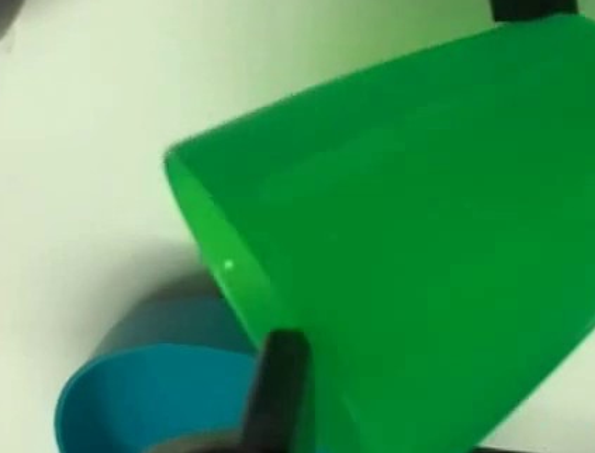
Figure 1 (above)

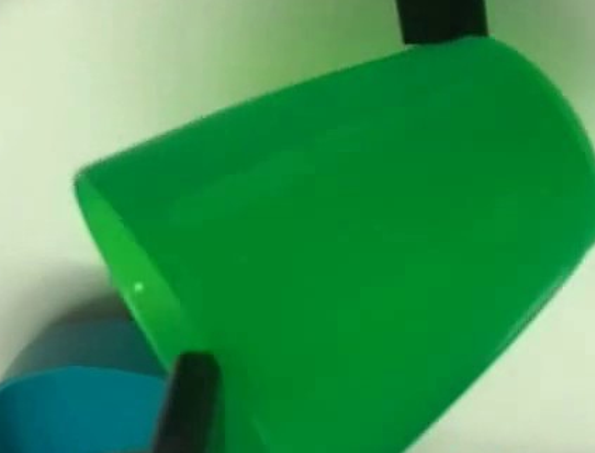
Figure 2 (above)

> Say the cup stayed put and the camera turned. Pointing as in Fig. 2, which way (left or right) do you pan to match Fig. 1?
left
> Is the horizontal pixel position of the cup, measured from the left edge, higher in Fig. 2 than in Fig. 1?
no
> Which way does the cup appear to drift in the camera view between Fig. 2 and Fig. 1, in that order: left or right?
right
